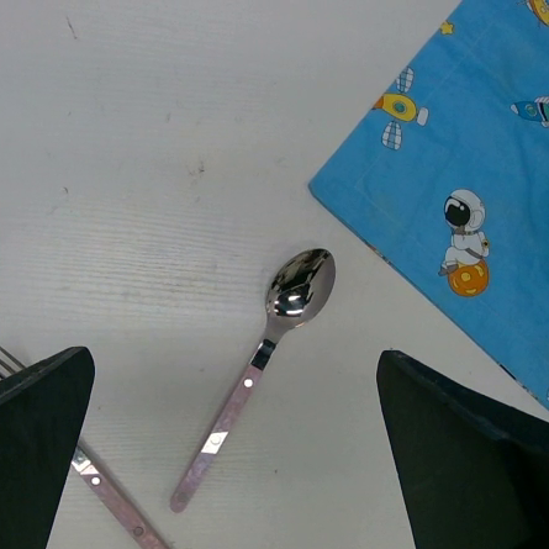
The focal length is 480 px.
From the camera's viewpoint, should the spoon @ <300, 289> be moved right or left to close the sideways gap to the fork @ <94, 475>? left
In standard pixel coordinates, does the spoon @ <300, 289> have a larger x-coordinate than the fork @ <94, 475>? yes
